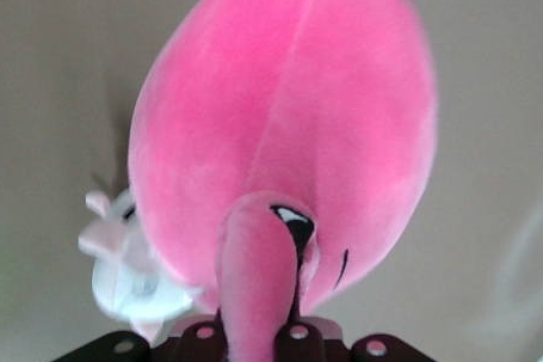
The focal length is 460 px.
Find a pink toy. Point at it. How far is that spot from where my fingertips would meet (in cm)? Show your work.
Where the fingertips would meet: pixel (264, 318), depth ~ 16.4 cm
Pink toy: pixel (283, 129), depth ~ 22.3 cm
Forward = object depth - fingertip depth = 22.3 - 16.4 = 5.9 cm
Right of the fingertips ~ 0.6 cm
Down from the fingertips ~ -6.9 cm
Distance = sqrt(forward**2 + right**2 + down**2) = sqrt(5.9**2 + 0.6**2 + (-6.9)**2) = 9.1 cm
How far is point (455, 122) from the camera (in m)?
0.48
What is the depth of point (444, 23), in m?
0.43
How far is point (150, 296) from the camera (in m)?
0.42
